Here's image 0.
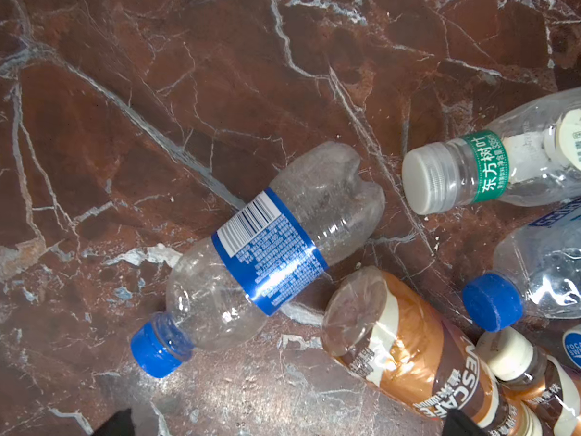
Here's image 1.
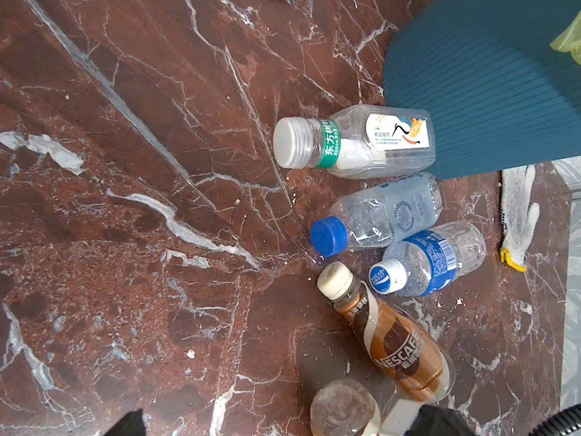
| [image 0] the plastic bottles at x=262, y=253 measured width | 0.050 meters |
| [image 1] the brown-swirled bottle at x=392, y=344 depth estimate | 0.301 meters |
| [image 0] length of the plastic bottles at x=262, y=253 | 0.149 meters |
